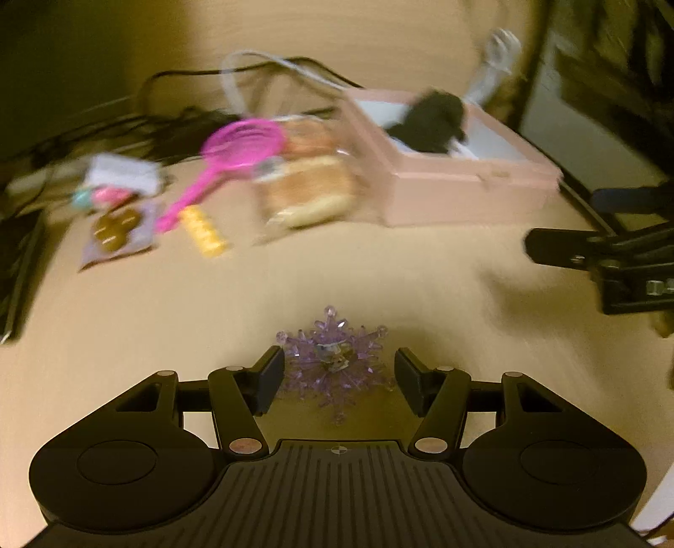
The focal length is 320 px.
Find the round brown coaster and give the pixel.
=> No round brown coaster visible
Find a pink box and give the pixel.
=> [472, 190]
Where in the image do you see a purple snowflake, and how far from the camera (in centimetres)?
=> [335, 365], 16 cm
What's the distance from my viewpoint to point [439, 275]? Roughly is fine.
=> Roughly 23 cm
